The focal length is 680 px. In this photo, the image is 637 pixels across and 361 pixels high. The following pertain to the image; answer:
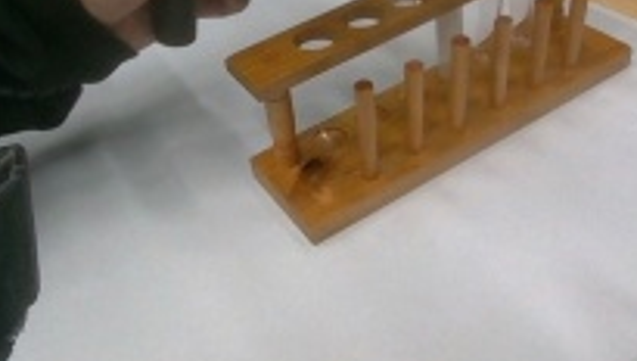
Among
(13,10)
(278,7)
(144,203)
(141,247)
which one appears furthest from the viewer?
(278,7)

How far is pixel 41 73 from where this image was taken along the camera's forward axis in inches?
13.23

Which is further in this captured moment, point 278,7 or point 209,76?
point 278,7

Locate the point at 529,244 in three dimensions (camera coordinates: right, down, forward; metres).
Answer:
(0.104, 0.031, 0.339)

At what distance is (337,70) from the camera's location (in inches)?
18.37

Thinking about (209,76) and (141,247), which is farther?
(209,76)

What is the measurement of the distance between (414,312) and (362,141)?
89 mm

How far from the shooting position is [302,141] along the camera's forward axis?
392 millimetres

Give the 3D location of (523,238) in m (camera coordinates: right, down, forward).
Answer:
(0.102, 0.028, 0.342)

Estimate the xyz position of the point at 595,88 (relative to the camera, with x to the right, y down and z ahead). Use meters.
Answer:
(0.170, -0.057, 0.419)

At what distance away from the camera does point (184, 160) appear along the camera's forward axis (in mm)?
416

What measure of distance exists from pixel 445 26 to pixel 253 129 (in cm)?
13.5

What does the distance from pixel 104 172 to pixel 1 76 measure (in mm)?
102

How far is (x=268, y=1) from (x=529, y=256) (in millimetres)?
319

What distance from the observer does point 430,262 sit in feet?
1.110

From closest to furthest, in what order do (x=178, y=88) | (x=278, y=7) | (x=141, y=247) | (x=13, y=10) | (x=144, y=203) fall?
(x=13, y=10) < (x=141, y=247) < (x=144, y=203) < (x=178, y=88) < (x=278, y=7)

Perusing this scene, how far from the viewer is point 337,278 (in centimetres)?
33.7

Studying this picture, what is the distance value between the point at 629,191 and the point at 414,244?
0.116m

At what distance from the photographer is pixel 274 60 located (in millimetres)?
330

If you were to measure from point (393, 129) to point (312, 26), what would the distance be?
0.079 m

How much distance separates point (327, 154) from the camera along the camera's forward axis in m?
0.382

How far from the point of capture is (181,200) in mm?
390
